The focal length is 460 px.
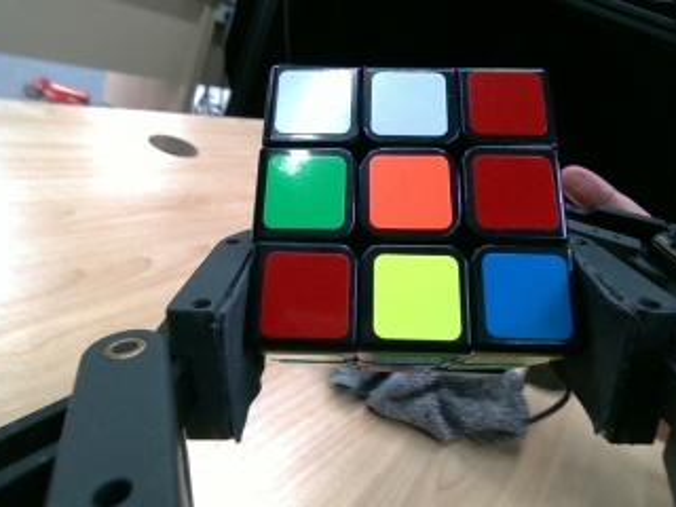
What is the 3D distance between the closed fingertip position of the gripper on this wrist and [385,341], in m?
0.030

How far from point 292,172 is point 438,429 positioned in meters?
0.215

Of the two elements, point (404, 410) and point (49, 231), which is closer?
point (404, 410)

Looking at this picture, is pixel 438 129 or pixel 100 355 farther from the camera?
pixel 438 129

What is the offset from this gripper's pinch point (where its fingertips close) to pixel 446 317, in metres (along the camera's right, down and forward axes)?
(0.006, 0.006, -0.028)

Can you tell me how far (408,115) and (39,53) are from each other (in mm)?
1729

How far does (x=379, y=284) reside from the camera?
8.7 cm

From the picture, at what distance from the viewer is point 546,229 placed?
3.44 inches

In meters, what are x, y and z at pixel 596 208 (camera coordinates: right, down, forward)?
(0.134, -0.024, 0.232)

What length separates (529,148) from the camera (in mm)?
92

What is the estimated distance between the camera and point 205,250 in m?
0.337

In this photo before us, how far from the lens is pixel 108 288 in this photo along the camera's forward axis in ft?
0.873

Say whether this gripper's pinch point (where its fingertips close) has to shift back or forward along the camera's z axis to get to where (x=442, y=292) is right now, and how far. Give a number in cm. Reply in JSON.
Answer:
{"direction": "back", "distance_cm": 2.7}

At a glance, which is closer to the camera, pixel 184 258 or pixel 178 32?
pixel 184 258

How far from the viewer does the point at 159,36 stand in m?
1.649

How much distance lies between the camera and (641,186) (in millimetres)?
1030

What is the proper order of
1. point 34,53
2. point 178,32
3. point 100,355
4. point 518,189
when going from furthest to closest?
point 178,32
point 34,53
point 518,189
point 100,355

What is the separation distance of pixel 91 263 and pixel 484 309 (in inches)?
10.29

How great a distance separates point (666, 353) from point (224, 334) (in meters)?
0.069

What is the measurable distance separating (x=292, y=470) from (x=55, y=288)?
0.159 metres

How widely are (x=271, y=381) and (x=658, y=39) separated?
3.690 ft

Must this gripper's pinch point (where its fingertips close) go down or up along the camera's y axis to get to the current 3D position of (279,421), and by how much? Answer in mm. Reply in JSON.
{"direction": "down", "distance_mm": 79}

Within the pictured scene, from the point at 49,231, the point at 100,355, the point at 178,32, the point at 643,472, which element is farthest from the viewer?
the point at 178,32

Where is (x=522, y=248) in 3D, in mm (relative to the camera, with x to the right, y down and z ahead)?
(36, -1, 87)

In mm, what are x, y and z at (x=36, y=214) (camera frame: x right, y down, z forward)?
(-192, -25, 296)

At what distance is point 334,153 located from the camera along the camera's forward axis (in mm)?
95

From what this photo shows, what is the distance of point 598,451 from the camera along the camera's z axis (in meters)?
0.316
